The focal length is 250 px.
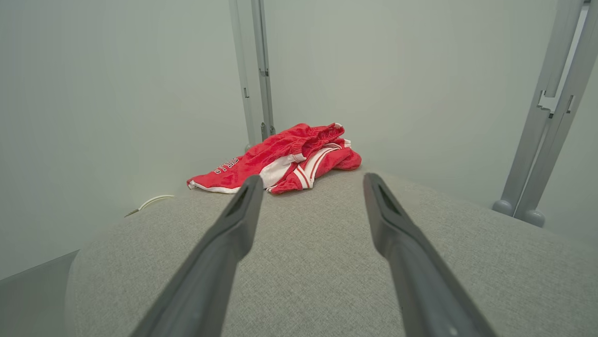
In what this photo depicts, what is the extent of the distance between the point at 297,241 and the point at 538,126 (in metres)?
0.567

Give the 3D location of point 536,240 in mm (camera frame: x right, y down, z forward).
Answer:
(299, 91, 308)

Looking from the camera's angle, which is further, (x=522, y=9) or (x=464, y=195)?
(x=464, y=195)

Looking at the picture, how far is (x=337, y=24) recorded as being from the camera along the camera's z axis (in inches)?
31.85

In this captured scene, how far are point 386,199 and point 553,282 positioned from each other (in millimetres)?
289

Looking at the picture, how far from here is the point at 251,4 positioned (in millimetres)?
1059

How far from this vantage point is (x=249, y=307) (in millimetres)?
249

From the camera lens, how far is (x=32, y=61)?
22.51 inches

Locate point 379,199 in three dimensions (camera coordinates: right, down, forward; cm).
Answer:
(2.9, 1.1, 9.2)

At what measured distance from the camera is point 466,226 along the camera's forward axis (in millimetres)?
331

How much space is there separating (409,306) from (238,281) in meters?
0.247

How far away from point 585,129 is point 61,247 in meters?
1.297

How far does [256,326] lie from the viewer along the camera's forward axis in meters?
0.231

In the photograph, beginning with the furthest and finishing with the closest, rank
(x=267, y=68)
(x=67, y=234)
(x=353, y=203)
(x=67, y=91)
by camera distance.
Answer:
(x=267, y=68) > (x=67, y=234) > (x=67, y=91) > (x=353, y=203)

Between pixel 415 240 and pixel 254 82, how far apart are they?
1.205m

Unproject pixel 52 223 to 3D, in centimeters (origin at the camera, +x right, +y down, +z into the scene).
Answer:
(-68.2, 15.3, 69.3)

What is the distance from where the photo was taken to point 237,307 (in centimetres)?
25.0

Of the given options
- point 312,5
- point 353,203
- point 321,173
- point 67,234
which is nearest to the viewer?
point 353,203

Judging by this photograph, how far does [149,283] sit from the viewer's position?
0.959 feet

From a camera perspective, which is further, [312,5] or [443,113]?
[312,5]

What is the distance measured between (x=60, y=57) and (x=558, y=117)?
1.125 meters

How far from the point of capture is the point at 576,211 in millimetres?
499
